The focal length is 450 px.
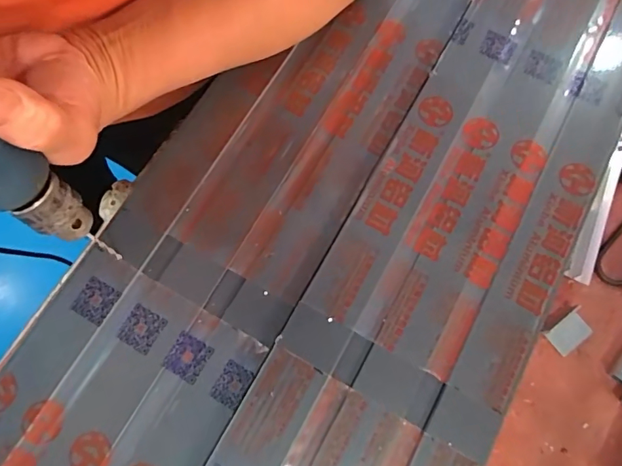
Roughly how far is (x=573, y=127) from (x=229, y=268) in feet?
0.850

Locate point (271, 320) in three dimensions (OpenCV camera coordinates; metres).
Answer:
(-0.025, 0.056, 0.291)

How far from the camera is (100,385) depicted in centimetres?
27.8

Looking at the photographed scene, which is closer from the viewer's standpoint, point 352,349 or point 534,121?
point 352,349

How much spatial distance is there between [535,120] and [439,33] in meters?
0.100

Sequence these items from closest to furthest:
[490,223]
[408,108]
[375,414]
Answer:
[375,414], [490,223], [408,108]

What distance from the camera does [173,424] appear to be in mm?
272

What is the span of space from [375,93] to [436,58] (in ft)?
0.179

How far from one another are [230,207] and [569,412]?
300 mm

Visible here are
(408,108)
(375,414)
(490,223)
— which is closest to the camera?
(375,414)

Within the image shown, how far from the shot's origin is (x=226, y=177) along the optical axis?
320 mm

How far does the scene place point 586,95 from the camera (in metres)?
0.325

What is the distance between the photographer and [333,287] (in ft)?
0.950

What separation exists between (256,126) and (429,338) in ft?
0.620

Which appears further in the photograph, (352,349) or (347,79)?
(347,79)

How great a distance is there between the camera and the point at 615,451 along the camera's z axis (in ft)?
1.115

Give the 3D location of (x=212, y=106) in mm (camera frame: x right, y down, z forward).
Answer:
(-73, -94, 337)

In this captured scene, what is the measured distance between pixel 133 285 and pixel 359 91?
0.696 ft

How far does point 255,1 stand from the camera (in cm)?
28.1

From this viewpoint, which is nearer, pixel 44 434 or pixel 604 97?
pixel 44 434

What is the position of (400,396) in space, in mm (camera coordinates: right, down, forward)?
(53, 97, 268)

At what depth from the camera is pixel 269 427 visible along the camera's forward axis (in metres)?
0.265

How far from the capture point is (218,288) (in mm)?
296
